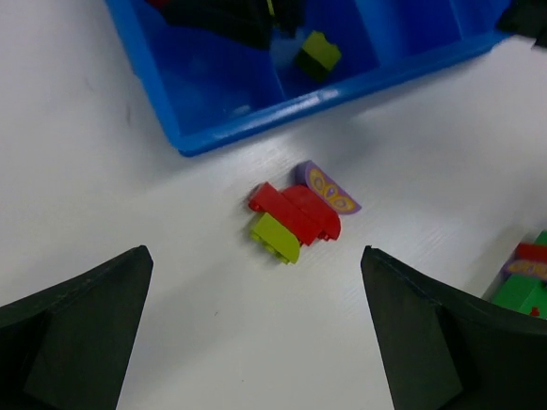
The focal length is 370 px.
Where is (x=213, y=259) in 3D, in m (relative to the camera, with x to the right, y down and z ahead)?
(-0.053, 0.048, 0.324)

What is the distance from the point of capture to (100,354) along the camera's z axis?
0.348ft

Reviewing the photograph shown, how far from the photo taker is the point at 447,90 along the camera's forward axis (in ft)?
1.218

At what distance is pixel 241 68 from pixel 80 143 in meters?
0.150

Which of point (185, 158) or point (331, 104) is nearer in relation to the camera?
point (331, 104)

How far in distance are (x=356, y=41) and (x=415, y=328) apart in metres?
0.276

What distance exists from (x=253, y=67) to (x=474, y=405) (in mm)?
307

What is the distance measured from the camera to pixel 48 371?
3.21 inches

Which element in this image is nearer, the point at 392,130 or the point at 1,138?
the point at 1,138

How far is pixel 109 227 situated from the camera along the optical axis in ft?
1.005

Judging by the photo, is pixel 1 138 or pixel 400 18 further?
pixel 400 18

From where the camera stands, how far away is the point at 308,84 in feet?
1.105

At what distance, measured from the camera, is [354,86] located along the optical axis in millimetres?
262

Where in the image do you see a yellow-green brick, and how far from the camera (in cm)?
(317, 54), 31.1 cm

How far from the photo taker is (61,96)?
0.298 metres

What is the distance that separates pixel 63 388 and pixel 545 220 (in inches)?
18.37

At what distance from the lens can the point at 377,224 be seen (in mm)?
357

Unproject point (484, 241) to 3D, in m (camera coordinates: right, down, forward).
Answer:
(0.220, 0.038, 0.382)
